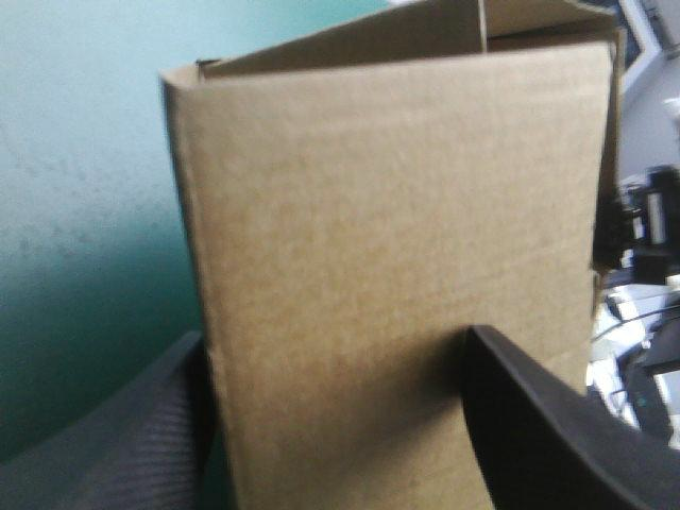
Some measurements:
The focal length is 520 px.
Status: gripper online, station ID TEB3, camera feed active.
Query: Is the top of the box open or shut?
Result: The top of the box looks open, with a flap sticking up.
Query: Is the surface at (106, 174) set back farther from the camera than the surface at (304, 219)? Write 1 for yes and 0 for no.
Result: 1
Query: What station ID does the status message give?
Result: The station ID is TEB3.
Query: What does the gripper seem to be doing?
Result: Handling a cardboard box
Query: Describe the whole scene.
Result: A plain brown cardboard item fills much of the view, with dark, blurred gripper fingers at the bottom edge. To the left is a smooth blue-green surface. On the right, the background is blurry and cluttered with dark and pale shapes.
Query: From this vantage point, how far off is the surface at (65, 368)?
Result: Roughly 29 cm.
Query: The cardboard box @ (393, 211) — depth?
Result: Close to 10 cm.
